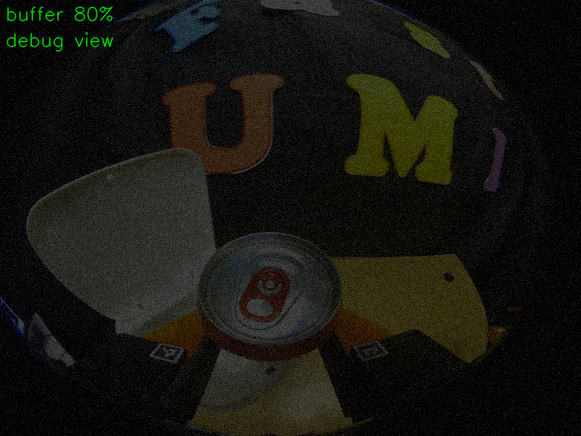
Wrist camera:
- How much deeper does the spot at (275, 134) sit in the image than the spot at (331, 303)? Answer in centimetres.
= 28.7
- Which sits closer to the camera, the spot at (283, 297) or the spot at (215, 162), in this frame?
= spot at (283, 297)
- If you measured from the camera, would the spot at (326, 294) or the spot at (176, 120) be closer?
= spot at (326, 294)
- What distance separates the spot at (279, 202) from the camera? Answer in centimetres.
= 45.6
